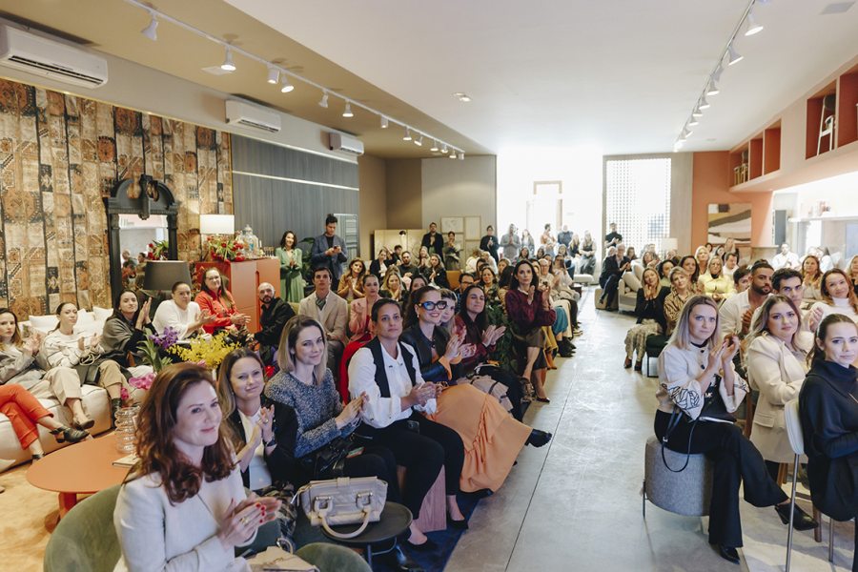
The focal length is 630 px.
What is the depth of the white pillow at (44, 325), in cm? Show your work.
Edge pixels: (28, 320), (57, 319)
Real span ≈ 27.9 cm
Apparent span = √((57 − 28)² + (320 − 319)²) = 29 px
Distance = focal length × real span / apparent span = 630 × 27.9 / 29 = 606.1 cm
